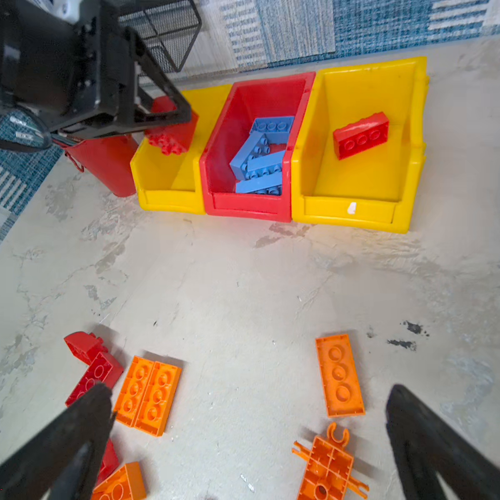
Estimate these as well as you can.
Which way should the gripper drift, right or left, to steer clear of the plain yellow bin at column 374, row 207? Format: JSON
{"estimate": "left"}
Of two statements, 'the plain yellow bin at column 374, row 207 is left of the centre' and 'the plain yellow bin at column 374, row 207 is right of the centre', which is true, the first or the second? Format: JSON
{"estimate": "the second"}
